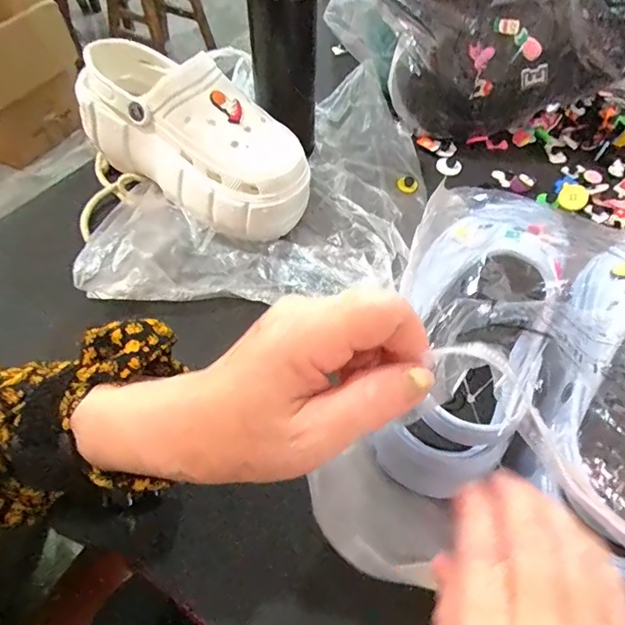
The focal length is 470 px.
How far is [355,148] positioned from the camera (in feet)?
1.78

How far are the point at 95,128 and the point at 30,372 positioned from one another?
31.4 cm

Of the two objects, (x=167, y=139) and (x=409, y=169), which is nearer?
(x=167, y=139)

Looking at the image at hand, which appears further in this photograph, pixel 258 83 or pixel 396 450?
pixel 258 83

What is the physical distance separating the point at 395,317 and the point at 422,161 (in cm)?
42.2

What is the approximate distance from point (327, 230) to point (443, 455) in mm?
255

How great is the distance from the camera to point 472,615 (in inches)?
6.87

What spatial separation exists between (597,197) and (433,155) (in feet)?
0.61

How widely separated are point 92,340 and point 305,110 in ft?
1.25

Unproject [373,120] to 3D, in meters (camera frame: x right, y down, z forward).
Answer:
(0.073, -0.226, 0.561)

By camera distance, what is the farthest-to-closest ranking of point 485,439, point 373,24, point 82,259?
1. point 373,24
2. point 82,259
3. point 485,439

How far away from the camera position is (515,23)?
47.6cm

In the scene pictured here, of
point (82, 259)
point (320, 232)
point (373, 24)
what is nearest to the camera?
point (82, 259)

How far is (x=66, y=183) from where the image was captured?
52.1cm

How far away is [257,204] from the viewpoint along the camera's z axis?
43.2 cm

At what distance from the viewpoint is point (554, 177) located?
0.53 m

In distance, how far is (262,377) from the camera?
0.560 feet

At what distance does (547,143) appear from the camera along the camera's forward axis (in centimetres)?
56.9

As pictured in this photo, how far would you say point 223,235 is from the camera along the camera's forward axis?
44.4cm

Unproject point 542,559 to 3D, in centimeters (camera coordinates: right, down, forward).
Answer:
(9.1, 9.7, 17.8)

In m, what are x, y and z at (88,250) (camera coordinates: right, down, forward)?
(-0.188, -0.052, 0.414)

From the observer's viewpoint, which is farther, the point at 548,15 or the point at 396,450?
the point at 548,15
